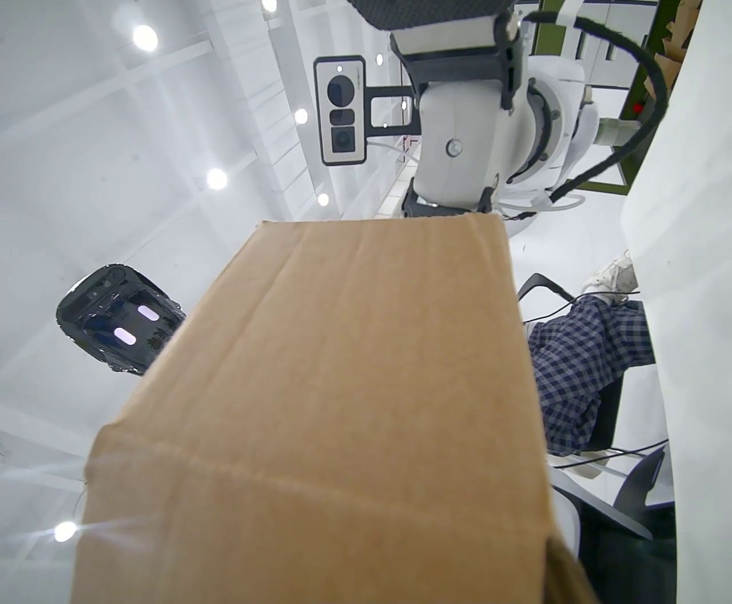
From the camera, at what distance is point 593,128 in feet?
0.720

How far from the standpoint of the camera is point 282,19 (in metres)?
3.483

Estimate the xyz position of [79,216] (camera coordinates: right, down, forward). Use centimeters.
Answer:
(-286.7, -71.7, 260.9)

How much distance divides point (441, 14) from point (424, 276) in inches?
3.31

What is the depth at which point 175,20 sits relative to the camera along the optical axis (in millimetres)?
2810

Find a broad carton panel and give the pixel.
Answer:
(355,400)

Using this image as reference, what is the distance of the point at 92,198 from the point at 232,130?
74.15 inches

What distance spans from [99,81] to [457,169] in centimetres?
418.2

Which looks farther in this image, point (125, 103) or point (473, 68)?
point (125, 103)

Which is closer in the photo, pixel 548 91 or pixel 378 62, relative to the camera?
pixel 548 91

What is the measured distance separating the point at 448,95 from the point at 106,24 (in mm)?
4285

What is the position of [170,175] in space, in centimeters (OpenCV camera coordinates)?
(-233.1, -137.3, 327.0)

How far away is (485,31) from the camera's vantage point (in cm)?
8.4

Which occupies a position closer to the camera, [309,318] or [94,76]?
[309,318]

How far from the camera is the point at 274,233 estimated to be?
0.100 meters

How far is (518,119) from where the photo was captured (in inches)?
5.23

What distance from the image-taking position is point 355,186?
5.480 metres

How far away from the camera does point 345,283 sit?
0.266 ft
